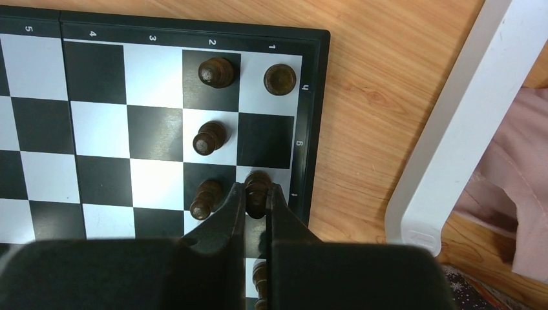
Compute the depth of pixel 232,245 in camera coordinates. (in centimetres) Format: JSON
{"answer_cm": 7.3}
Compute the depth of pixel 198,136 in camera coordinates. (in centimetres) Format: JSON
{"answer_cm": 13.7}
Compute the depth of pixel 24,134 in camera coordinates. (in centimetres) Format: JSON
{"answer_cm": 15.9}
Compute the depth of pixel 446,120 in camera coordinates. (in centimetres) Format: JSON
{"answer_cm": 15.6}
Compute the depth of pixel 332,18 in camera coordinates. (in centimetres) Format: JSON
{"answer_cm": 15.8}
